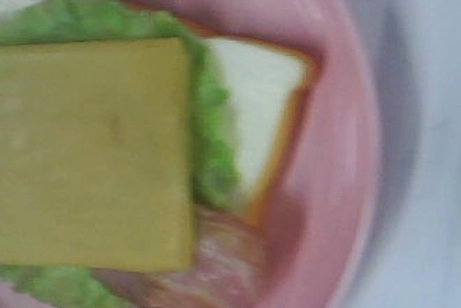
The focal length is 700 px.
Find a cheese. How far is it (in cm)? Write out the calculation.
Location: (73, 132)
Endpoints: (69, 43), (76, 264)
Size in pixels = √((76 - 69)² + (264 - 43)²) = 221 px
Real size ≈ 7.8 cm
Distance from the camera = focal length × real size / size in pixels = 700 × 7.8 / 221 = 24.7 cm
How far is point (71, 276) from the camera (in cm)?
25.8
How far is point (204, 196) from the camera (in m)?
0.241
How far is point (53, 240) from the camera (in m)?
0.255
